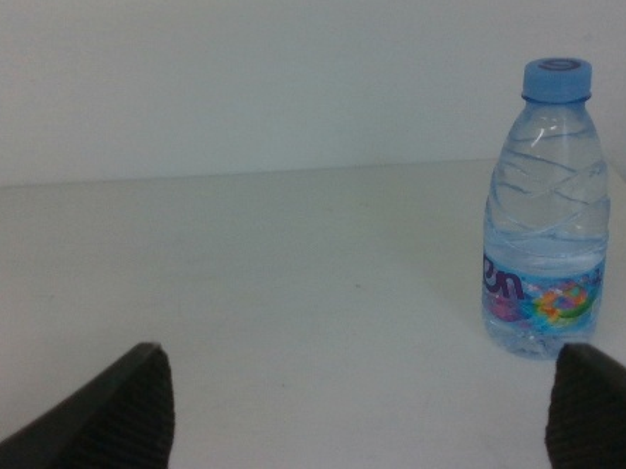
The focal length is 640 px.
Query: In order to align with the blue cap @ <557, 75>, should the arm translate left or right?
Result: right
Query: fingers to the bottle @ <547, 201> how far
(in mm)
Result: 243 millimeters
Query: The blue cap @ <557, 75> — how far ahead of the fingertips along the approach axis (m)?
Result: 0.214 meters
